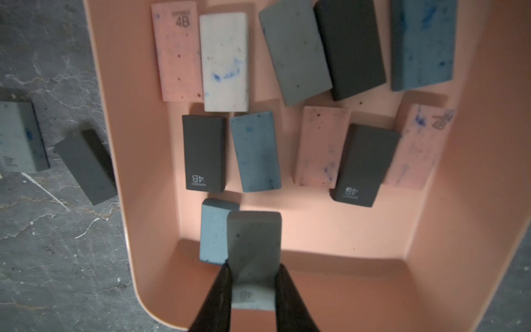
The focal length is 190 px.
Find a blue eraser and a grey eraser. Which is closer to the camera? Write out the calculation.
Blue eraser: at (213, 230), depth: about 13.2 cm
Grey eraser: at (254, 241), depth: about 8.3 cm
Comparison: 8.3 < 13.2
Closer: grey eraser
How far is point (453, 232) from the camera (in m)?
0.107
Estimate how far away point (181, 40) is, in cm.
10.2
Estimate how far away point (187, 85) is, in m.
0.108
